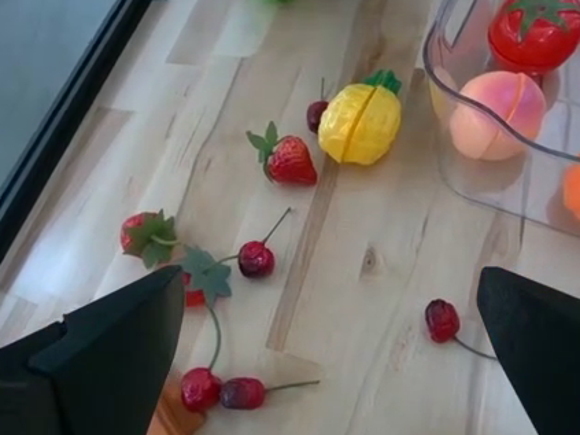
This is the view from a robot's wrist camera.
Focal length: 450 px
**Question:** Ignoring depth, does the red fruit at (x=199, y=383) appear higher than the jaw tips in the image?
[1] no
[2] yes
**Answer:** 1

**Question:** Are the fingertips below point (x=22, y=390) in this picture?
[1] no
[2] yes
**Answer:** 1

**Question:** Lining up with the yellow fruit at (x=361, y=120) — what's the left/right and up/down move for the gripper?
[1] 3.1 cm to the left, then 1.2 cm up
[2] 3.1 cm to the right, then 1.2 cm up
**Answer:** 2

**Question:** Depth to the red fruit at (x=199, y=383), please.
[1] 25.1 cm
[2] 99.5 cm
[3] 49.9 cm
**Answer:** 1

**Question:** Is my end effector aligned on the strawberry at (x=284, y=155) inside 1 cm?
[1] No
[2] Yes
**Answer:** 1

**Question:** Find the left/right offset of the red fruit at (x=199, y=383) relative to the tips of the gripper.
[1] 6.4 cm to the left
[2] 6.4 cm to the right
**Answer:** 1

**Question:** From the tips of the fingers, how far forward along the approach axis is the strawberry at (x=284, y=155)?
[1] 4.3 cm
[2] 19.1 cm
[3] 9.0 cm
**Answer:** 2

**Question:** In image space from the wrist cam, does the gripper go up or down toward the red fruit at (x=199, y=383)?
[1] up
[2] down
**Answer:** 2

